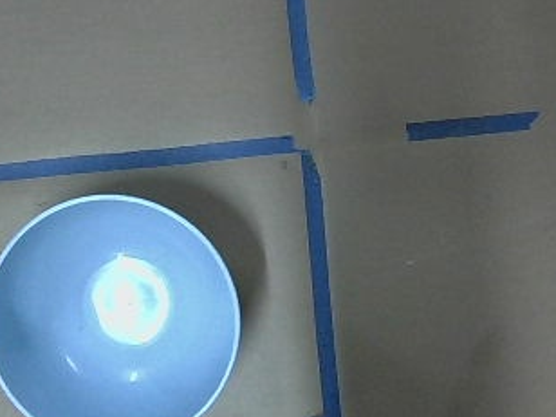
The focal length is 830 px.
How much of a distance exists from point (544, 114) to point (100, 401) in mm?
298

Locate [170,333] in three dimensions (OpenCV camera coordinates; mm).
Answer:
(-62, 72, 484)

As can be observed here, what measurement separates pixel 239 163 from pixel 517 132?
0.16 m

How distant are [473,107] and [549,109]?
4.2cm

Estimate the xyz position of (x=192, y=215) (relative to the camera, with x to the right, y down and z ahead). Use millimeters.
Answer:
(-50, 4, 484)

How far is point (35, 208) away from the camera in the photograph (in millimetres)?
485

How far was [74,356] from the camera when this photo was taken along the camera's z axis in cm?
48.1

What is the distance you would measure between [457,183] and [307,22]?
0.408 feet

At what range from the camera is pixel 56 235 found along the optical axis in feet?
1.49

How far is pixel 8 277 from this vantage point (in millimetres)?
446

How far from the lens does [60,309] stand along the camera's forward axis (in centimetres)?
47.7

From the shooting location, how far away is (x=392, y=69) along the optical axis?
47.2 centimetres

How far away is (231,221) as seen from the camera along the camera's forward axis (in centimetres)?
48.4

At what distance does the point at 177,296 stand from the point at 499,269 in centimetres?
18.5

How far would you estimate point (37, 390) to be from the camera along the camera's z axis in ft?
1.49

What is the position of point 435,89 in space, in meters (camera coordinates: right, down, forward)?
(0.089, -0.067, 0.473)

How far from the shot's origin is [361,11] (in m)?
0.47

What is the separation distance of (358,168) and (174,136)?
0.11m
